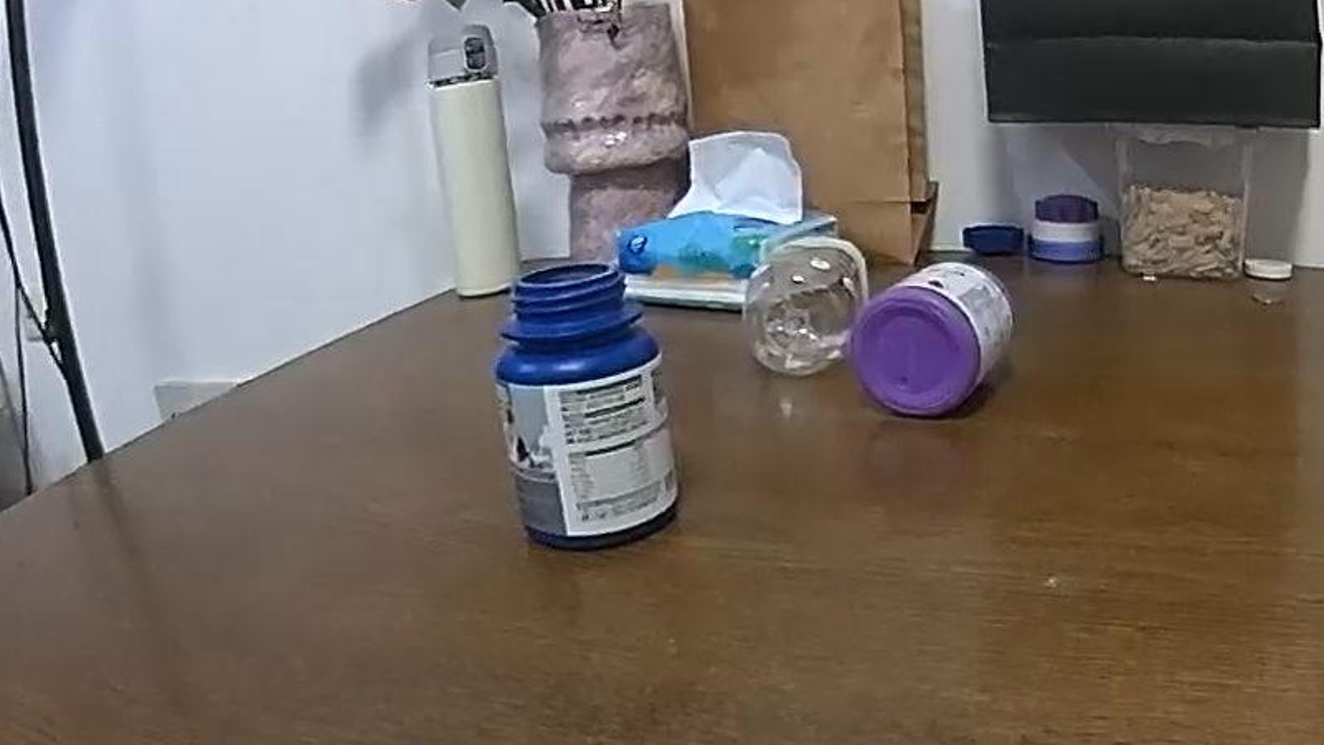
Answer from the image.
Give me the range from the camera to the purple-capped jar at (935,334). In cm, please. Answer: 46.3
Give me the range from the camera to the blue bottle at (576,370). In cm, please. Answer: 35.1
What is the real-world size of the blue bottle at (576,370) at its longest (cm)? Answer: 10.4
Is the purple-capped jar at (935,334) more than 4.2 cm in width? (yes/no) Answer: Yes
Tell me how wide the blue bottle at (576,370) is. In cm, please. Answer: 5.9
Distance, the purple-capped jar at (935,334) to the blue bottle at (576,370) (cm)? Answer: 18.2
